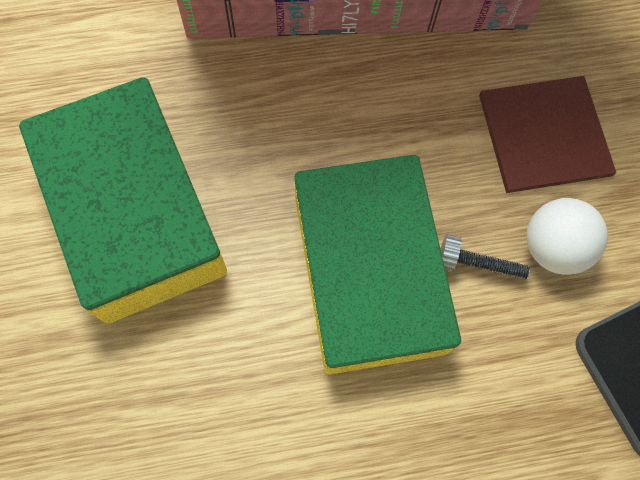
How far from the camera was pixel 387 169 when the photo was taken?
35.8cm

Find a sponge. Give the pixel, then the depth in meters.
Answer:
(374, 264), 0.342 meters

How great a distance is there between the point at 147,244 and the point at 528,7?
254 mm

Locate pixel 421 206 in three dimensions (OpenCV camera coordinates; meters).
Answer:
(0.052, -0.017, 0.352)

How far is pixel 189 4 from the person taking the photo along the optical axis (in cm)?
38.4

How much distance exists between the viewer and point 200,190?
38.5 cm

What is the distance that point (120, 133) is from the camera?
35.1 centimetres

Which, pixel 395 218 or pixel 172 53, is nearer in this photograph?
pixel 395 218

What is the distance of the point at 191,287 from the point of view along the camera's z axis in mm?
362

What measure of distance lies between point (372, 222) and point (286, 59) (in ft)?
0.413

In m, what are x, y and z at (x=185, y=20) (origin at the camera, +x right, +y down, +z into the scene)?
(-0.077, -0.126, 0.397)

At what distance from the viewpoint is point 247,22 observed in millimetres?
402

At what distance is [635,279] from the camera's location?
1.232ft

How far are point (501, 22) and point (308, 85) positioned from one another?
0.399 ft

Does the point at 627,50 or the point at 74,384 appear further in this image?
the point at 627,50

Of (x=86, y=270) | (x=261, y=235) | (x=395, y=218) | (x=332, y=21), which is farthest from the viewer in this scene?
(x=332, y=21)

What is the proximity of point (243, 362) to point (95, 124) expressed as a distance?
0.468 ft

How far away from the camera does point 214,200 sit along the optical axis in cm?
38.4

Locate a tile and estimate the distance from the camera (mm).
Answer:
(546, 134), 395 mm
